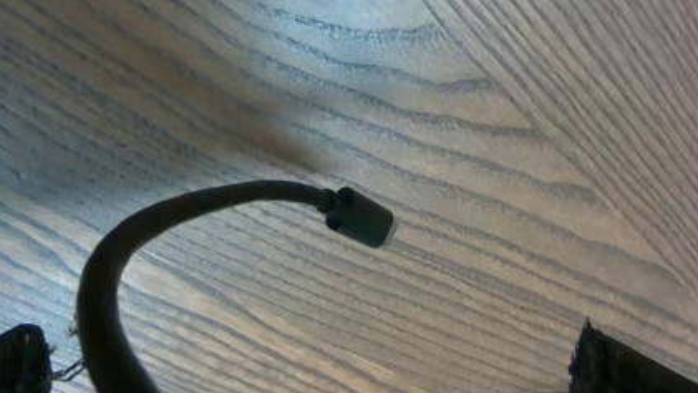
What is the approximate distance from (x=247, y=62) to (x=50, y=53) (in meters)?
0.056

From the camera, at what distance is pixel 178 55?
0.513ft

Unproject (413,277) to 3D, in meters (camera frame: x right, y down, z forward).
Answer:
(0.027, 0.034, 0.229)

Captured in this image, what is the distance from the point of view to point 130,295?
18.5 centimetres

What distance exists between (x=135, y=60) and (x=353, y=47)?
0.069m

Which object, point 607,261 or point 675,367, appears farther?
point 675,367

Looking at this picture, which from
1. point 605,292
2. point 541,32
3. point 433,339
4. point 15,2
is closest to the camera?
point 15,2

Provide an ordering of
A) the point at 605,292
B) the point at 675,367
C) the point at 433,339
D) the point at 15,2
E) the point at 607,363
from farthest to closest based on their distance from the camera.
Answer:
the point at 675,367 > the point at 605,292 > the point at 433,339 > the point at 15,2 > the point at 607,363

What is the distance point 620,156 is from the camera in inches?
9.46

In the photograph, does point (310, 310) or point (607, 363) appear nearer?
point (607, 363)

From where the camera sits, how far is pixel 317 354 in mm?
229

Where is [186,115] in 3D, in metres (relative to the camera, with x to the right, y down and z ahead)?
(-0.051, -0.025, 0.165)

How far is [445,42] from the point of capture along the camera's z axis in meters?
0.186

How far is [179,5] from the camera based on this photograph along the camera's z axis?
150mm

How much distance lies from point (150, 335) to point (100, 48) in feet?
0.343

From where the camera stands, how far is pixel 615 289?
0.281 m

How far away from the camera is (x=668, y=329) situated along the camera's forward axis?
31.3 centimetres

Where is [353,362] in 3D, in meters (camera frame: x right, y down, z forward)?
(0.002, 0.072, 0.238)

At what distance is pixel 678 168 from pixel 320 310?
179 millimetres

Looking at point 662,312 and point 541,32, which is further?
point 662,312

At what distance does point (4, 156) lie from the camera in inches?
5.94

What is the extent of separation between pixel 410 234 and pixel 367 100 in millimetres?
61

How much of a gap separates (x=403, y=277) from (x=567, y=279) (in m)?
0.090
